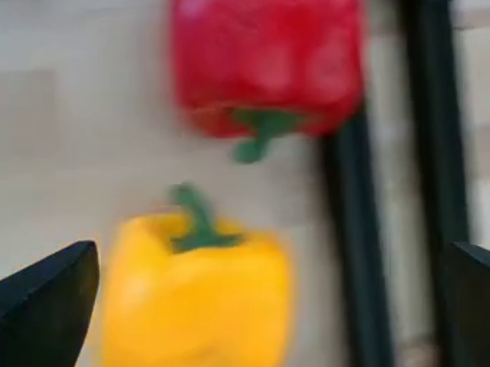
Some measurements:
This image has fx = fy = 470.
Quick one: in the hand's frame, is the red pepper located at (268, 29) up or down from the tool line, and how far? 51 millimeters up
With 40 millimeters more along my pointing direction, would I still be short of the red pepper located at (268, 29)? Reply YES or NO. YES
